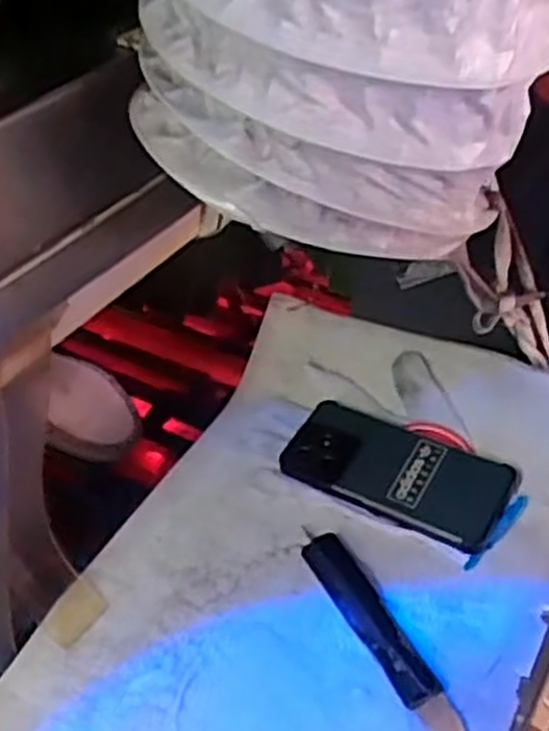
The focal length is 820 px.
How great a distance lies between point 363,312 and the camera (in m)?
0.726

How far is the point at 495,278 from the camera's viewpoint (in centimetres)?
53.7

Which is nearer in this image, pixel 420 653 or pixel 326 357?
pixel 420 653

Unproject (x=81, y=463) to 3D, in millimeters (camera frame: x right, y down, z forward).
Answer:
(-168, 86, 713)

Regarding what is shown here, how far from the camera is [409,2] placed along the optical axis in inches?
13.23

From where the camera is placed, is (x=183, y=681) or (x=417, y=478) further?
(x=417, y=478)

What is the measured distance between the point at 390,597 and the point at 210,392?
307 mm

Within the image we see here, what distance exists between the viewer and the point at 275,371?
708mm

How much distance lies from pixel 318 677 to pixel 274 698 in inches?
1.22

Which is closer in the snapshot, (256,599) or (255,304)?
(256,599)

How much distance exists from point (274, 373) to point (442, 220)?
0.299 metres

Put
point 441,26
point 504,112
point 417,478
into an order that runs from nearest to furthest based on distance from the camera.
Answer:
point 441,26 → point 504,112 → point 417,478

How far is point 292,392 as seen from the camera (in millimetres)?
704

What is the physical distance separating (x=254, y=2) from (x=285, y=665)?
1.295 feet

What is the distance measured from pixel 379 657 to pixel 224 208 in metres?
0.298

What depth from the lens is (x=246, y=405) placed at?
69.7 centimetres

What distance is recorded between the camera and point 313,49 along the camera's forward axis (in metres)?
0.353

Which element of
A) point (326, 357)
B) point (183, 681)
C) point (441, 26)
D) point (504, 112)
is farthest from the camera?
point (326, 357)

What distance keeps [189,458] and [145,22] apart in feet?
1.151

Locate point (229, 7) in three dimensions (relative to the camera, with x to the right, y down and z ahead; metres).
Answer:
(-0.019, -0.152, 0.351)

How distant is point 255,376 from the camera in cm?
70.7

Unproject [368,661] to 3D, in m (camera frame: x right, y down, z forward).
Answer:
(0.060, 0.189, 0.526)

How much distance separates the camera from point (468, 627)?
0.549 m
